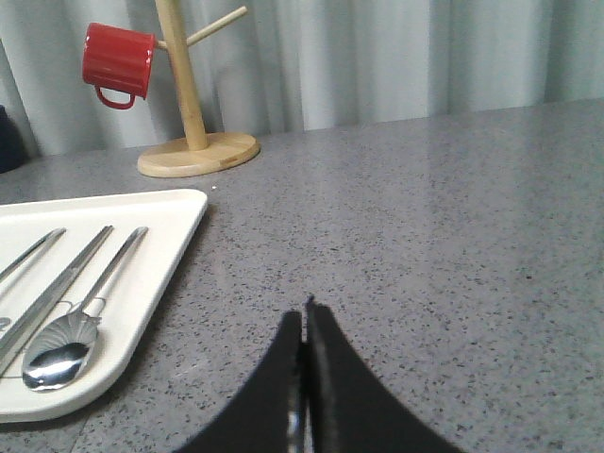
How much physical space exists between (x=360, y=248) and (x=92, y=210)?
10.60 inches

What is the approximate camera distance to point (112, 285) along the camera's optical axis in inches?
12.70

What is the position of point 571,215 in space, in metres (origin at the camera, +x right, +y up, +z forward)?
(0.200, 0.000, 0.345)

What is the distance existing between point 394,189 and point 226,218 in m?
0.154

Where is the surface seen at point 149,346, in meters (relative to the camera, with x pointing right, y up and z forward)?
(-0.083, -0.073, 0.260)

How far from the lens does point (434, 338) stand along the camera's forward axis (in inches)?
9.49

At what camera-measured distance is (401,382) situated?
216 mm

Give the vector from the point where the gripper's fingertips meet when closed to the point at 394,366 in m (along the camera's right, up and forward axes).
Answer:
(0.043, -0.041, 0.110)

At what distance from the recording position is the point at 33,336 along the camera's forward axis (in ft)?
0.918

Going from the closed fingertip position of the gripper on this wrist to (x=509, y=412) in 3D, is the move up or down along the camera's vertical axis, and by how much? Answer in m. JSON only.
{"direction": "down", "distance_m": 0.050}

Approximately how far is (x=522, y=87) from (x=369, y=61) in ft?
0.679

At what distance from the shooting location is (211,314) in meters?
0.281

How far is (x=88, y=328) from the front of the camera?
262 mm

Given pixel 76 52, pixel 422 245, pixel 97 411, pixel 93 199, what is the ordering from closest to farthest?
1. pixel 97 411
2. pixel 422 245
3. pixel 93 199
4. pixel 76 52

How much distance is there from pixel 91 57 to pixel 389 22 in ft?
1.189

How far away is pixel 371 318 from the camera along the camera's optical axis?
0.261 m

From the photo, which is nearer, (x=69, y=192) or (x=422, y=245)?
(x=422, y=245)

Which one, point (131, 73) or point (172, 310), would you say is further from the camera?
point (131, 73)

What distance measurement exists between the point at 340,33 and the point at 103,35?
290 millimetres

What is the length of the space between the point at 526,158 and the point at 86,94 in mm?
577

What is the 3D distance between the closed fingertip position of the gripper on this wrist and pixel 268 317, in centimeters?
15.9

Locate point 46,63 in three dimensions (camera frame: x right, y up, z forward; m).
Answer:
(-0.344, 0.207, 0.639)

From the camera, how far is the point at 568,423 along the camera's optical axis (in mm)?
188

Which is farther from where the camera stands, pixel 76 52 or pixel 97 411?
pixel 76 52

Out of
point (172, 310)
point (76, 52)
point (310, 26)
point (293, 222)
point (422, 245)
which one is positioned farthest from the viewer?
point (76, 52)

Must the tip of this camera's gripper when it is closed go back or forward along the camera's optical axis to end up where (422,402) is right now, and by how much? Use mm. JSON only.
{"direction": "forward", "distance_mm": 89}

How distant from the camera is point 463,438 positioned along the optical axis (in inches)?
7.37
